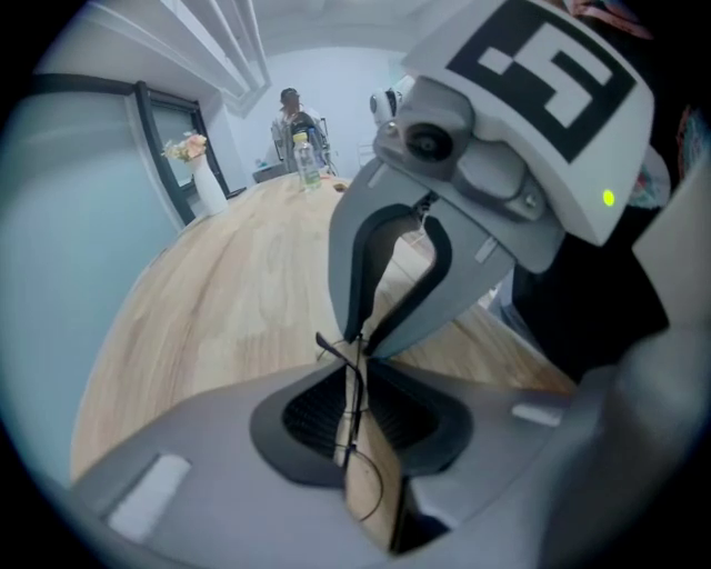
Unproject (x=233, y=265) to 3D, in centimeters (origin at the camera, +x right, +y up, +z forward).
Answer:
(-22.7, 2.8, 26.9)

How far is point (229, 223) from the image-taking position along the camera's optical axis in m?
0.456

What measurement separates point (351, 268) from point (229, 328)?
0.175m

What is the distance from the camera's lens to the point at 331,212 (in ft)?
1.160

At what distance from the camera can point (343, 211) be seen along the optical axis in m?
0.111

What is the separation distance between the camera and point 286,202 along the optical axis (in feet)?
1.533

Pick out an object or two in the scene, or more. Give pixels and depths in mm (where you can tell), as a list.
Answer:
- wooden table [211,311]: 194 mm
- thin wire glasses [353,413]

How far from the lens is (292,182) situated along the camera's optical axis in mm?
695

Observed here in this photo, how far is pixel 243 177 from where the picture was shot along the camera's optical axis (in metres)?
1.506

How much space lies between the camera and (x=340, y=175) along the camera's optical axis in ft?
8.652

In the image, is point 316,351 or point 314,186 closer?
point 316,351

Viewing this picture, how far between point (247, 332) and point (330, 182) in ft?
1.848

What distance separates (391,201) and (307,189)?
509mm

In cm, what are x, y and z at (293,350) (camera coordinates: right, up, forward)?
(-6.0, -6.7, 14.7)

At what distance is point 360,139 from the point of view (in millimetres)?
2338

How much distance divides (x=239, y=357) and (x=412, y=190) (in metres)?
0.215

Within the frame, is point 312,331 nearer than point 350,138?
Yes
